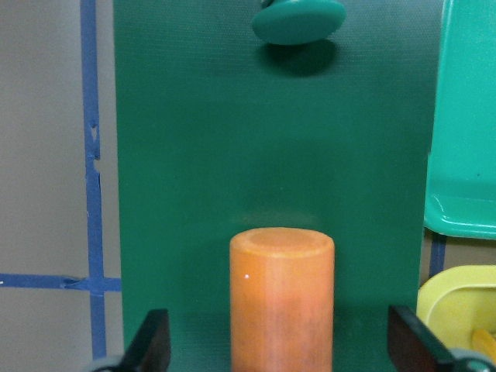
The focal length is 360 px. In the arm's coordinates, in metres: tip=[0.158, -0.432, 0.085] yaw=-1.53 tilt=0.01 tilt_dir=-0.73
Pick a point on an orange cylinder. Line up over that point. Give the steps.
Orange cylinder: at (283, 294)
Going straight down, the gripper lands at: (276, 318)
Error right in the picture ≈ 0.001 m
Error up in the picture ≈ 0.018 m
Picture right, in the arm's axes = (cos(yaw), sin(yaw)) = (cos(-1.53), sin(-1.53)) = (0.041, -0.999)
Picture up, in the arm's axes = (-sin(yaw), cos(yaw)) = (0.999, 0.041)
Move = error right × picture right + error up × picture up = 0.001 × (0.041, -0.999) + 0.018 × (0.999, 0.041) = (0.018, 0.000) m
Target = tip + move = (0.158, -0.432) + (0.018, 0.000) = (0.176, -0.432) m
Distance to move = √(0.018² + 0.000²) = 0.018 m
Already lined up (within 0.02 m)? 0.018 < 0.02, so yes
